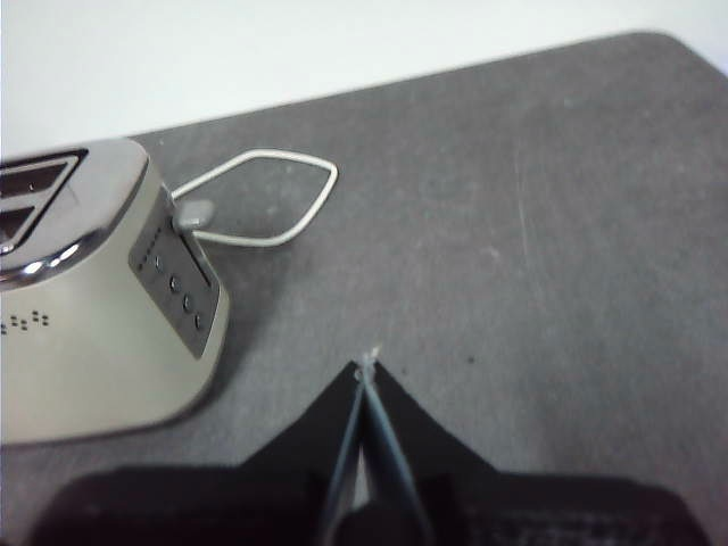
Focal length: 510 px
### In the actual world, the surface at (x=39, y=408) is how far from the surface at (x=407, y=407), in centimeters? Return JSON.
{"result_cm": 35.9}

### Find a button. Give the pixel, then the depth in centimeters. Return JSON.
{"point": [175, 284], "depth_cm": 36.5}

